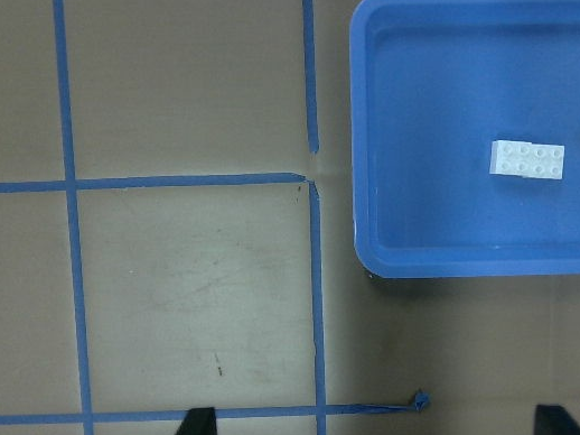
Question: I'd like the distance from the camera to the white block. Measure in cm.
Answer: 49.3 cm

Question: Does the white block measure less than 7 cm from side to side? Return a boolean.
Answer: True

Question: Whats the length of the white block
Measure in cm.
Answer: 6.8 cm

